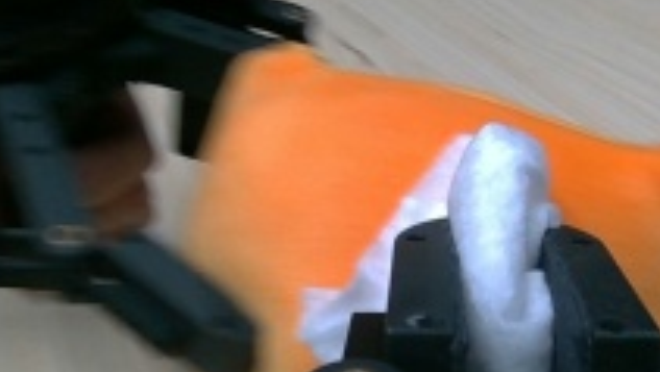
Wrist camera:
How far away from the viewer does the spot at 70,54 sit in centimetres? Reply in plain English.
Maybe 18.3 centimetres.

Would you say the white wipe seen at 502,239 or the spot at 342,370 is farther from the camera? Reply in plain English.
The white wipe seen at 502,239, by depth.

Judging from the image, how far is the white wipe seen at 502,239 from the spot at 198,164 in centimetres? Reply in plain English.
Roughly 28.7 centimetres.

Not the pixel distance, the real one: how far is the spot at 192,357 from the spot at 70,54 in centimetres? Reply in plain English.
About 8.6 centimetres.

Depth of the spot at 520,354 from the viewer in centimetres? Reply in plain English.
I'd say 8.2 centimetres.

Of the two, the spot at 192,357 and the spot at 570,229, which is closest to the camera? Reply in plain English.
The spot at 570,229, it seems.

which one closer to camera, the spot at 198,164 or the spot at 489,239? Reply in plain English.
The spot at 489,239 is in front.

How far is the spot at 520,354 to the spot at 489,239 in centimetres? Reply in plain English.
approx 1.6 centimetres

